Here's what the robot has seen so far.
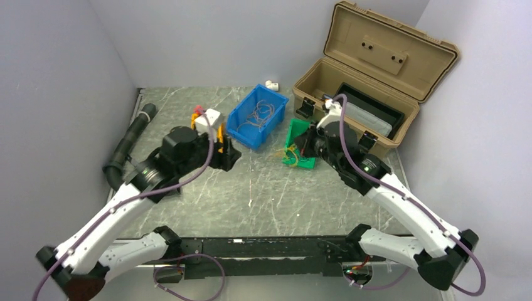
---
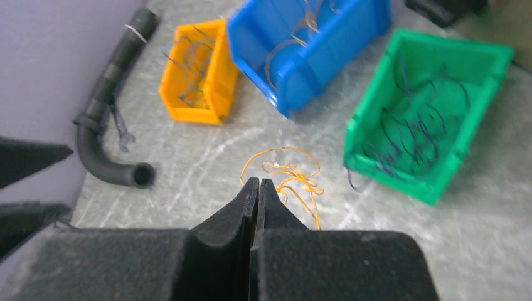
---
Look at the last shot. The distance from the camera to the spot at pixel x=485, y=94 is 27.7 centimeters.
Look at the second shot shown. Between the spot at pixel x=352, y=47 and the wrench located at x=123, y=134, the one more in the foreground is the spot at pixel x=352, y=47.
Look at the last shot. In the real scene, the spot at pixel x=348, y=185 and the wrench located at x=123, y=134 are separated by 53.8 centimeters, point to point.
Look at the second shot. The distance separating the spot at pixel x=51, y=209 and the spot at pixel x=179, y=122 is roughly 39.3 centimeters.
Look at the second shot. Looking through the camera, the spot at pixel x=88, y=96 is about 69.9 centimeters away.
